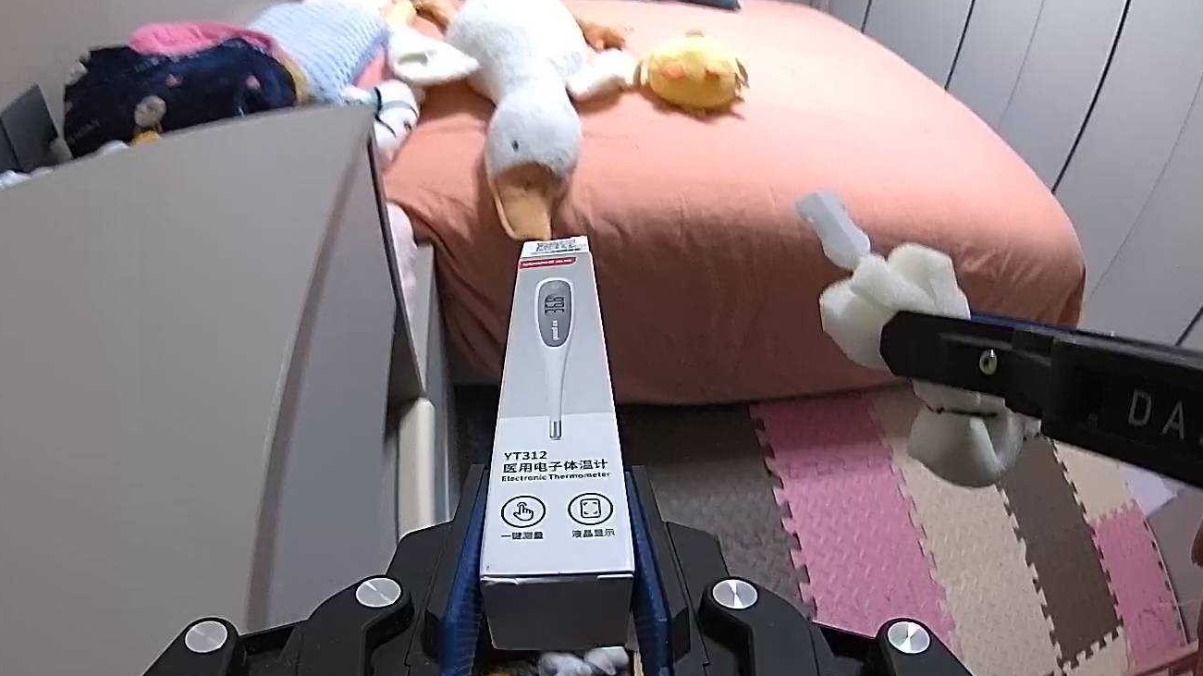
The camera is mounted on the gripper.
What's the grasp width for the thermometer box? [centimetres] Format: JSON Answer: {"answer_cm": 2.6}
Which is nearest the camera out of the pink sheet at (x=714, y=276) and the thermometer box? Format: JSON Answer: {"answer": "thermometer box"}
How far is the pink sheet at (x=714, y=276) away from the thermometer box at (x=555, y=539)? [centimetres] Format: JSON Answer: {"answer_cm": 81.2}
